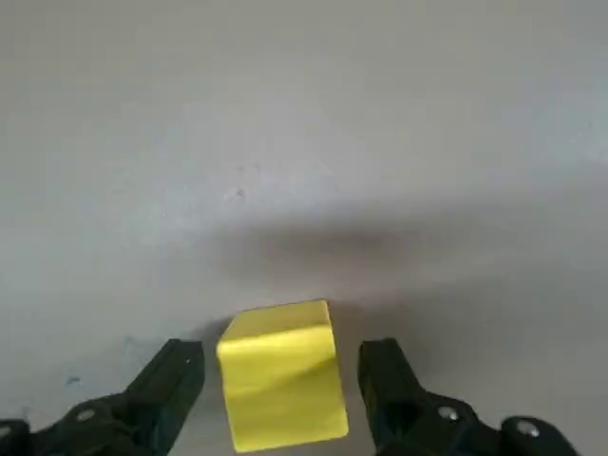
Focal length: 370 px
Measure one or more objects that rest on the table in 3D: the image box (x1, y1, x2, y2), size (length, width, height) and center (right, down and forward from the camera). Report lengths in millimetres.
- yellow cube: [217, 300, 348, 452], [50, 48, 47], [-9, 65, 174] mm

